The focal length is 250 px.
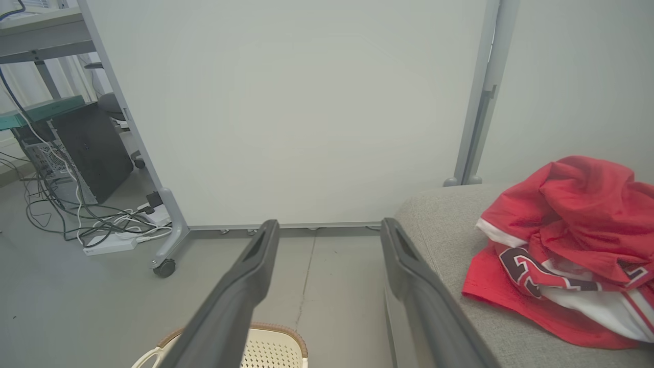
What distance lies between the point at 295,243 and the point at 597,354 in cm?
77.3

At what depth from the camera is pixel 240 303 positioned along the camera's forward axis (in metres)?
0.070

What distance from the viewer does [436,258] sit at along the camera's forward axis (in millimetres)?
348

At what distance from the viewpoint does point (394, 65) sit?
62.5cm

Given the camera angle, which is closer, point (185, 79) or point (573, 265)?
point (573, 265)

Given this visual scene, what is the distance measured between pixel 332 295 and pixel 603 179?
605mm

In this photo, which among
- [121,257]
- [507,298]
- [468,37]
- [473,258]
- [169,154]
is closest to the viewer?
[507,298]

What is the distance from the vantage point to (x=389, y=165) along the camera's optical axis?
2.506ft

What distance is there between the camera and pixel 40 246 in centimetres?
99.0

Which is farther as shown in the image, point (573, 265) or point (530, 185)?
point (530, 185)

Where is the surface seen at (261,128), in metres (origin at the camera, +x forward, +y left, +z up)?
(0.720, 0.181, 0.157)

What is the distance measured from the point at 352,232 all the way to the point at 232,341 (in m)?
0.867

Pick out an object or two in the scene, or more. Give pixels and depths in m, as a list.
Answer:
- red clothing [567,245]: 0.236 m
- grey seat [439,224]: 0.402 m

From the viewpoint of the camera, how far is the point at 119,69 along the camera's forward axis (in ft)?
2.135

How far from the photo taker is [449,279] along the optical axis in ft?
1.016

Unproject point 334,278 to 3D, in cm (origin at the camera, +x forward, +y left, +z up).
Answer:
(73.8, -2.6, -27.6)

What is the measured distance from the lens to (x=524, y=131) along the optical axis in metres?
0.693

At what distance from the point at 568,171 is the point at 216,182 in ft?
2.709
